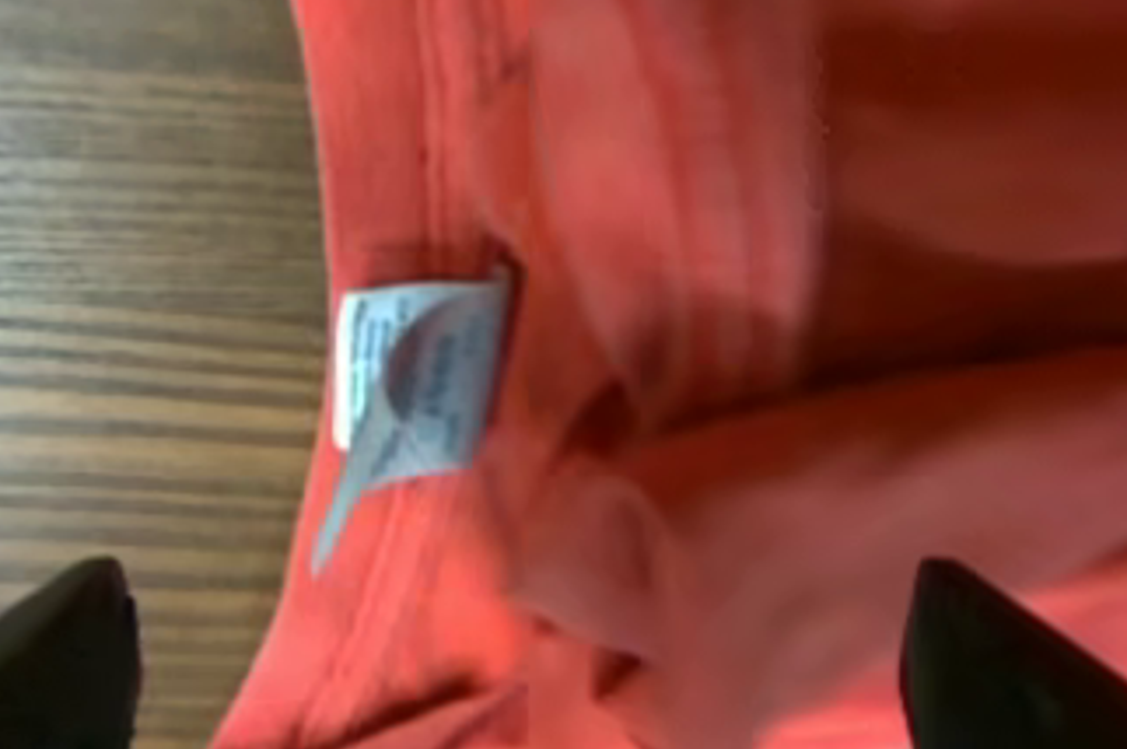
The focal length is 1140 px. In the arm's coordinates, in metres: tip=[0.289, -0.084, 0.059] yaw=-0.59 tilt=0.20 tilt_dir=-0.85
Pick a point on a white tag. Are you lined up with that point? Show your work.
White tag: pixel (414, 330)
Spot straight below the gripper: (425, 216)
Offset right in the picture ≈ -0.003 m
Offset up in the picture ≈ -0.015 m
Picture right, in the arm's axes = (cos(yaw), sin(yaw)) = (cos(-0.59), sin(-0.59)) = (0.831, -0.556)
Picture up, in the arm's axes = (-sin(yaw), cos(yaw)) = (0.556, 0.831)
Move = offset right · picture right + offset up · picture up = -0.003 · (0.831, -0.556) + (-0.015) · (0.556, 0.831) = (-0.011, -0.011) m
Target = tip + move = (0.289, -0.084) + (-0.011, -0.011) = (0.278, -0.095) m
Distance to move = √((-0.011)² + (-0.011)²) = 0.016 m
Lined up (within 0.02 m)? 0.016 < 0.02, so yes
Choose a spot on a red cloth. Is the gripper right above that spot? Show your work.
Red cloth: pixel (1013, 92)
Spot straight below the gripper: (425, 216)
Offset right in the picture ≈ 0.084 m
Offset up in the picture ≈ 0.013 m
Picture right, in the arm's axes = (cos(yaw), sin(yaw)) = (cos(-0.59), sin(-0.59)) = (0.831, -0.556)
Picture up, in the arm's axes = (-sin(yaw), cos(yaw)) = (0.556, 0.831)
Move = offset right · picture right + offset up · picture up = 0.084 · (0.831, -0.556) + 0.013 · (0.556, 0.831) = (0.077, -0.036) m
Target = tip + move = (0.289, -0.084) + (0.077, -0.036) = (0.366, -0.120) m
Distance to move = √(0.077² + (-0.036)²) = 0.085 m
Lined up (within 0.02 m)? 0.085 ≥ 0.02, so no
